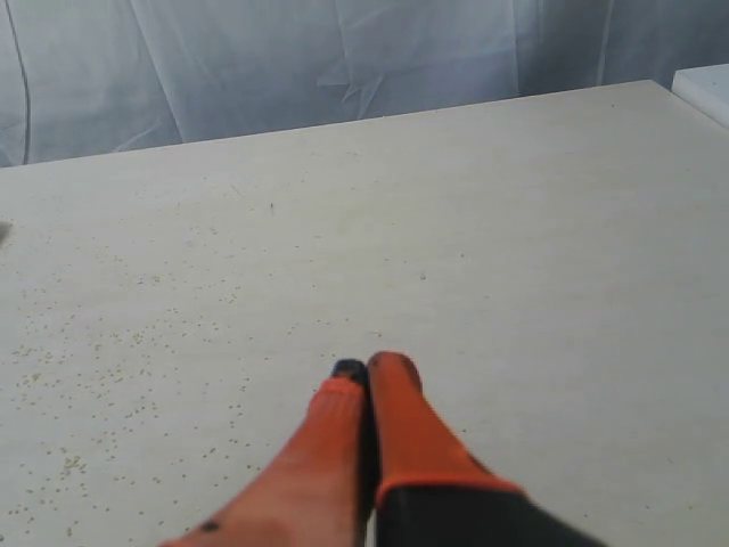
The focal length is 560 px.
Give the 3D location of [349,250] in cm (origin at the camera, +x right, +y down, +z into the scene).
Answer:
(-1.1, 0.0, 45.7)

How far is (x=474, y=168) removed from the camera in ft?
1.785

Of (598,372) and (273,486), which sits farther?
(598,372)

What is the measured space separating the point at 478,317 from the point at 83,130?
26.28 inches

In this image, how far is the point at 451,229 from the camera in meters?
0.464

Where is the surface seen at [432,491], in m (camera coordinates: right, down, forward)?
(0.009, 0.030, 0.070)

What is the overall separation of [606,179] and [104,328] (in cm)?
43.0

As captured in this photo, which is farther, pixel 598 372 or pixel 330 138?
pixel 330 138

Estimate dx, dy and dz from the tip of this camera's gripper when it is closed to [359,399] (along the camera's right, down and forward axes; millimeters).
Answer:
(-2, -8, -22)

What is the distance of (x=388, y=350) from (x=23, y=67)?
67.2 centimetres

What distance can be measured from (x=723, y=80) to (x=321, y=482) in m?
0.687

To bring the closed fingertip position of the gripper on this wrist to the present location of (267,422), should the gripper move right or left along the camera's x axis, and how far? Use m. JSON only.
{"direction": "left", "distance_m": 0.057}

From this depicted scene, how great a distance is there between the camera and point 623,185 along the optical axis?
0.487m

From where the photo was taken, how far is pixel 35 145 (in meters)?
0.809

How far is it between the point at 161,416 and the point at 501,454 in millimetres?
199

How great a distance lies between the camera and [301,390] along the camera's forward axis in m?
0.344

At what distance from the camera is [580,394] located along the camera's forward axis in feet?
1.043

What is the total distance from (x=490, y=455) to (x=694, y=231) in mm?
253

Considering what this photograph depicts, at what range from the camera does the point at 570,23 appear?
0.730 m

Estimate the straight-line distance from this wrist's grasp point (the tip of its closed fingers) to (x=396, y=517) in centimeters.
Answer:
5.4

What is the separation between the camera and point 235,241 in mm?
488

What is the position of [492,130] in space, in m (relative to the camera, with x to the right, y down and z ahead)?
(0.140, -0.129, 0.607)

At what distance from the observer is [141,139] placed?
31.84 inches

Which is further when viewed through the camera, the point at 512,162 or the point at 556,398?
the point at 512,162

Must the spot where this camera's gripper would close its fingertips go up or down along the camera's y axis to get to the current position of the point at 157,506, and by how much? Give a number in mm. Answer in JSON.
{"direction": "down", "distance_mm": 99}

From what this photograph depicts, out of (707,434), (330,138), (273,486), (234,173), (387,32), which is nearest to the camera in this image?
(273,486)

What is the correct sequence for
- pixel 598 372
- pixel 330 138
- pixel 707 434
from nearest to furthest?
pixel 707 434 → pixel 598 372 → pixel 330 138
